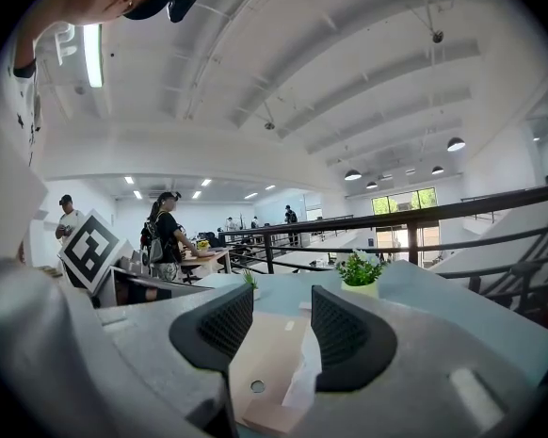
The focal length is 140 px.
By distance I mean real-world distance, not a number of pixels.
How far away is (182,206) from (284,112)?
5540 millimetres

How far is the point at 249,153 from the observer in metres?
3.813

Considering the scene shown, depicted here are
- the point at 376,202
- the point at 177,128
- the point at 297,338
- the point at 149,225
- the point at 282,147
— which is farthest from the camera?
the point at 376,202

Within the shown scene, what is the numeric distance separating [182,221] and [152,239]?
4.962m

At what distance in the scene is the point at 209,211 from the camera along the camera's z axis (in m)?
6.130

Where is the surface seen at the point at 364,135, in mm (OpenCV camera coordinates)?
(3160, -2970, 4040)

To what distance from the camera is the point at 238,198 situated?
20.474 feet

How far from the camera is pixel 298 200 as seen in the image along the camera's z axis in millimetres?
6071

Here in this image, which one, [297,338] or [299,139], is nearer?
[297,338]

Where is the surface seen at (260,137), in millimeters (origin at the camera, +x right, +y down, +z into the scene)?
(-426, -2437, 3910)

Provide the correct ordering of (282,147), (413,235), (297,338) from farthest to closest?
(282,147) > (413,235) > (297,338)

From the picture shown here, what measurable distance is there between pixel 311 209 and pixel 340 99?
165.29 inches

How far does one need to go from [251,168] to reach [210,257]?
111.85 inches

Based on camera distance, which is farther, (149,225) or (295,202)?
(295,202)

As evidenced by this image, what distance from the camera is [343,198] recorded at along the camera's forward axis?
676.4cm

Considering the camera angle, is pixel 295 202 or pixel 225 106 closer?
pixel 225 106

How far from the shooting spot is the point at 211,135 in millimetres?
3189

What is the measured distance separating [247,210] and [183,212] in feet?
9.472

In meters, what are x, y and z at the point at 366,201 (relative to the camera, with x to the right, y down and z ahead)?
(4.701, -0.917, 6.397)

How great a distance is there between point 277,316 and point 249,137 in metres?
4.265

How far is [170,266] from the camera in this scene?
1.481 m

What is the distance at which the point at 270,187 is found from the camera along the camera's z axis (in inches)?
241.74

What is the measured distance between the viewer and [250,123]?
3425 millimetres
